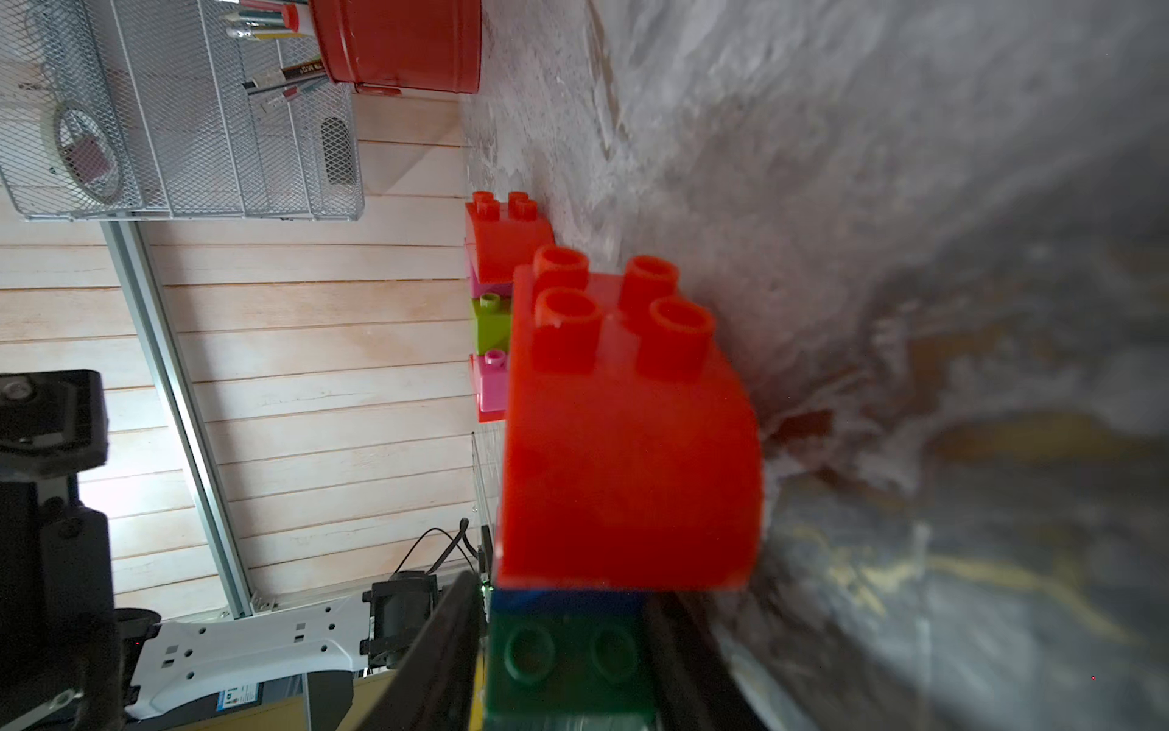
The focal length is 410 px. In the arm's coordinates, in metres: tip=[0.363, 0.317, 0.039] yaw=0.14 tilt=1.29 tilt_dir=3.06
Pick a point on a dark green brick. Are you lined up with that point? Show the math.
Dark green brick: at (570, 659)
Spot straight below the gripper: (660, 570)
Error right in the picture: about 0.022 m (measured parallel to the ground, though from here the point appears left of the landing spot)
Error up in the picture: about 0.008 m (measured parallel to the ground, though from here the point appears below the landing spot)
Picture right, in the arm's axes = (cos(yaw), sin(yaw)) = (cos(0.14), sin(0.14)) = (0.990, 0.140)
Picture up, in the arm's axes = (-sin(yaw), cos(yaw)) = (-0.140, 0.990)
Move = error right * picture right + error up * picture up = 0.022 * (0.990, 0.140) + 0.008 * (-0.140, 0.990) = (0.021, 0.011) m
Target = tip + move = (0.363, 0.317) + (0.021, 0.011) = (0.384, 0.328) m
Distance to move = sqrt(0.021^2 + 0.011^2) = 0.024 m
Lined up (within 0.02 m)? 0.024 >= 0.02, so no
